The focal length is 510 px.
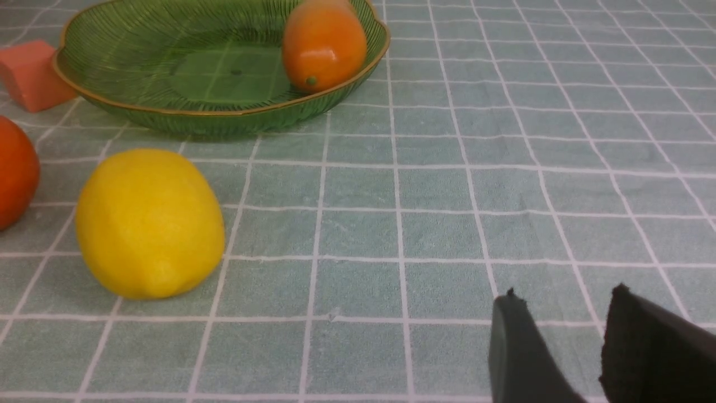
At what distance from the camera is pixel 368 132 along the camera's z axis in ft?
1.230

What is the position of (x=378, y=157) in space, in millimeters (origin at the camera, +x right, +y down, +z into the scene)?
(7, -38, 354)

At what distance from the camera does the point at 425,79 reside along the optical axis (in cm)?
43.8

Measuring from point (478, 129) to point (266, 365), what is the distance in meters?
0.236

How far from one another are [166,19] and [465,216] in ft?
1.114

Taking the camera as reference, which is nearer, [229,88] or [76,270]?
[76,270]

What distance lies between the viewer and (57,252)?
0.281 m

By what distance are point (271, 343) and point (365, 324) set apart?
0.152 feet

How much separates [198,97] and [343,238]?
0.646 feet

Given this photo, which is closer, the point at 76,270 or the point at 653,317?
the point at 653,317

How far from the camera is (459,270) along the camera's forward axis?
0.917 ft

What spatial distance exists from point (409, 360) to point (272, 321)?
70 millimetres

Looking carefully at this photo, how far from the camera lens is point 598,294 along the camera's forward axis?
27.1cm

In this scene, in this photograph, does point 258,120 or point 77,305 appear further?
point 258,120

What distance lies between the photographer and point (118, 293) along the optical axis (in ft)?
0.795

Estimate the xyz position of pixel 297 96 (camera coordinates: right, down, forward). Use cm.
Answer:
(-5.7, -9.2, 40.8)

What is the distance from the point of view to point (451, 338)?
248 millimetres

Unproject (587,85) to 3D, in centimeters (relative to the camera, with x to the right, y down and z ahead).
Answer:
(18.6, -10.7, 43.5)

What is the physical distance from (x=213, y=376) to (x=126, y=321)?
0.057m

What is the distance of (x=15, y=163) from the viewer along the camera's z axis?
274mm

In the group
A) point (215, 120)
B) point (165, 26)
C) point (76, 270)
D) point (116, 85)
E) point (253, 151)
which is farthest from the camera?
point (165, 26)

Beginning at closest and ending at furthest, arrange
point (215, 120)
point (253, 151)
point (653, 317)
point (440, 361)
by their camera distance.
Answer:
point (653, 317) → point (440, 361) → point (215, 120) → point (253, 151)

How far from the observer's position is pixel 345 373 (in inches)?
9.16
